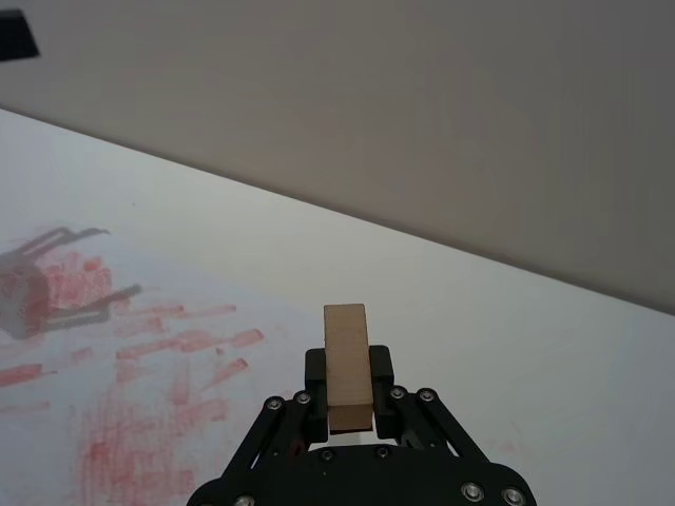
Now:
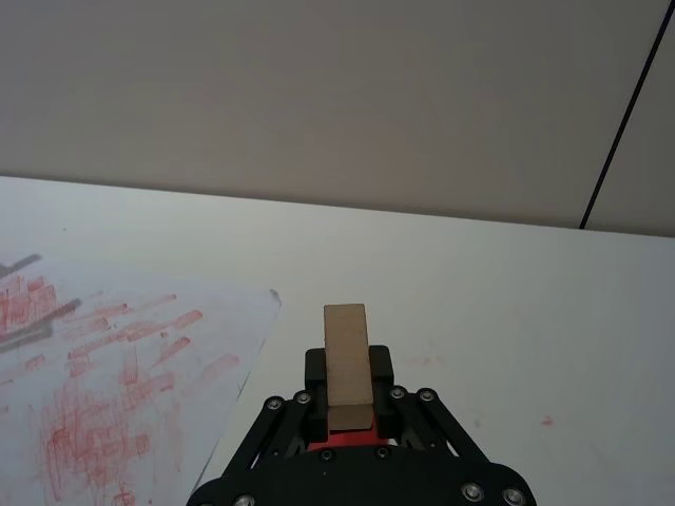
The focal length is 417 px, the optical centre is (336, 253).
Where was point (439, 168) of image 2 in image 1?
[536, 221]
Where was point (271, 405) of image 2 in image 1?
on the gripper
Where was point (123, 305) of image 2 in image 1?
[180, 307]
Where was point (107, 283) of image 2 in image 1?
[164, 277]
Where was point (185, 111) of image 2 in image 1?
[274, 108]
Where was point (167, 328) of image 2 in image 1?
[223, 344]
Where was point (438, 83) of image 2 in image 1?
[563, 133]
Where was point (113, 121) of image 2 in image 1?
[197, 105]
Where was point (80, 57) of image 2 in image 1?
[180, 34]
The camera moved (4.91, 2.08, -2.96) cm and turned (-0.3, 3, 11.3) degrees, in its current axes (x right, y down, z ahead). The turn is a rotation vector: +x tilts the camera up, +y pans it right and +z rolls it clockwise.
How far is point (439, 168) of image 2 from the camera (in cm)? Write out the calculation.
In image 1: (536, 221)
Lens distortion: small
Corrected for the turn = (536, 221) rotated by (0.3, -3, -11.3) degrees = (500, 184)
Parallax in x = 500 − 439 = 61 px
Pixels from centre = 500 − 336 = 164 px
Depth = (focal length × move right − pixels from centre × move ahead) / parallax = (417 × 4.91 − 164 × (-2.96)) / 61 = (2047.47 − (-485.44)) / 61 = 2532.91 / 61 = 41.5 cm
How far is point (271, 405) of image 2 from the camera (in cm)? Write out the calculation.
In image 1: it moves with the camera, so can't triangulate
Depth by eye ≈ 14.4 cm
